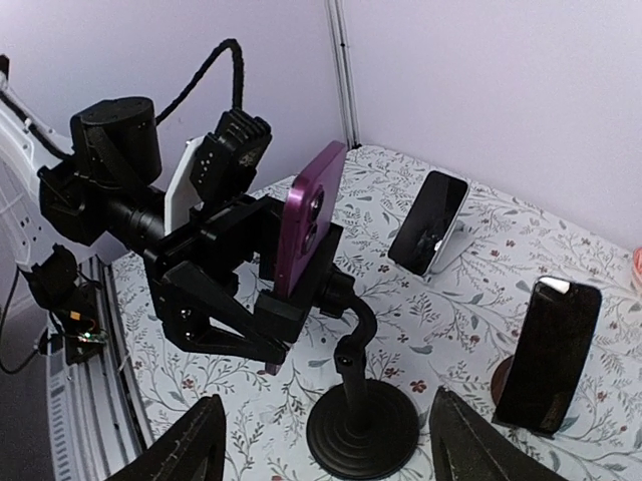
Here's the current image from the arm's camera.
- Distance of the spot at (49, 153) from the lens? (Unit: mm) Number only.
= 242
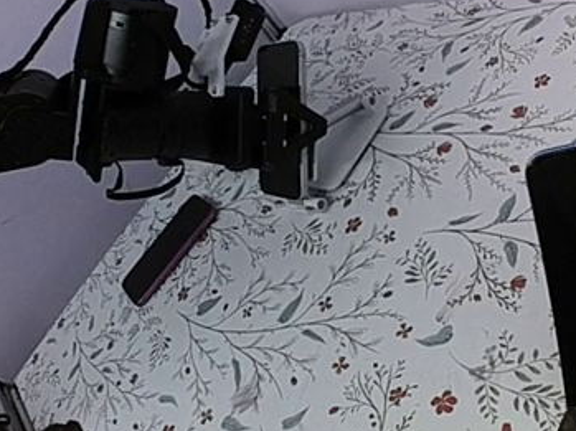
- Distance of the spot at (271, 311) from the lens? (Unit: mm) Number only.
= 491
